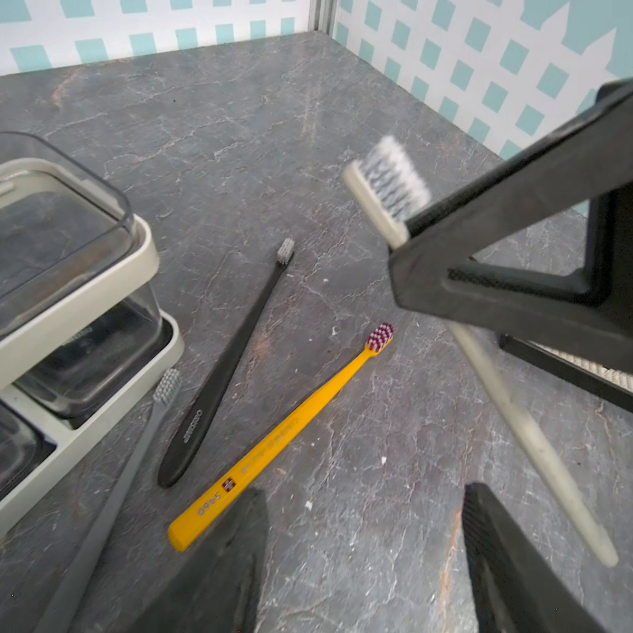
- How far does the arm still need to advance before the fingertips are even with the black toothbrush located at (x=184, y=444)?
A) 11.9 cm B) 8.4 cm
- B
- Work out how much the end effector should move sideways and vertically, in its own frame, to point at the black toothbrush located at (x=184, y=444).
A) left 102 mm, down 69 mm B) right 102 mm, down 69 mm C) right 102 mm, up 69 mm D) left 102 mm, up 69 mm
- A
